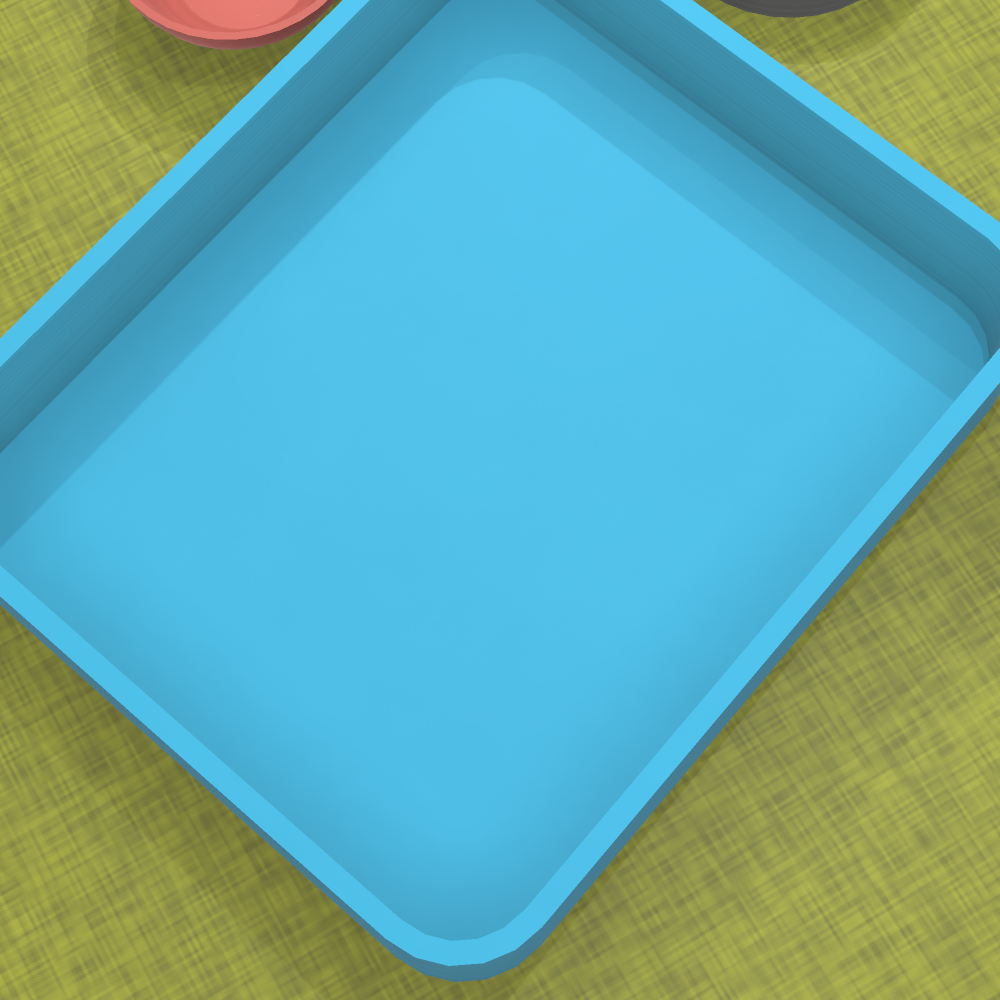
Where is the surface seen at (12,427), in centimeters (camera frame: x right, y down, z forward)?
(-17.0, -2.5, 70.9)

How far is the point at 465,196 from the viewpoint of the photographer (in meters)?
0.745

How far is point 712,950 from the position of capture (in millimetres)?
661

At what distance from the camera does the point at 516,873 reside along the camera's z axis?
666 mm

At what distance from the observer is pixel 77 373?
723mm

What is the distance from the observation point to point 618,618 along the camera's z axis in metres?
0.693

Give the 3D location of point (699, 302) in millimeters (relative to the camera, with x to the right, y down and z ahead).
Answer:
(72, -71, 731)

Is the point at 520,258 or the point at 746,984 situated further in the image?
the point at 520,258

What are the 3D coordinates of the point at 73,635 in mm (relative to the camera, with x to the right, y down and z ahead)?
(-135, 43, 643)

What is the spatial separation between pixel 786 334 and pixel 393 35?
0.183m

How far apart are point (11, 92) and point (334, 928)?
336 millimetres

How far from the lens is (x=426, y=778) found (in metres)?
0.676

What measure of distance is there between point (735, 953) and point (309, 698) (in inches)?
6.47

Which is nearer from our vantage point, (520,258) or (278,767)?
(278,767)

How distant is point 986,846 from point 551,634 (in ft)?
0.526

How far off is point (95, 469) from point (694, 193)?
0.239m

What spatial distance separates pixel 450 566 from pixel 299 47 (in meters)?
0.189

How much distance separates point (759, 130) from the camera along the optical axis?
2.419ft

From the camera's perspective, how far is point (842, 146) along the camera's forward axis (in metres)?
0.704

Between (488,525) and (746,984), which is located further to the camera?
(488,525)

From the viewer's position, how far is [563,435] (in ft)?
2.345
